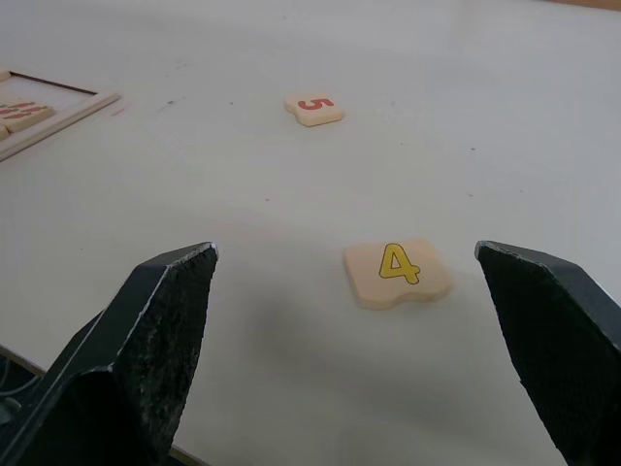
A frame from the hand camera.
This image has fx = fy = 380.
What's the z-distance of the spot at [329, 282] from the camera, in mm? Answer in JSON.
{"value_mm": 137}
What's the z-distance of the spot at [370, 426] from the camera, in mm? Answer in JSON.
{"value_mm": 99}
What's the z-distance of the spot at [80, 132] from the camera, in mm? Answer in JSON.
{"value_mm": 212}
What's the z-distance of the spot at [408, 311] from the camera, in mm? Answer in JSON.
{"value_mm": 128}
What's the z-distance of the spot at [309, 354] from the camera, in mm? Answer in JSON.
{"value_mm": 115}
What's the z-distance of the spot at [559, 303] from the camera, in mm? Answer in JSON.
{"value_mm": 68}
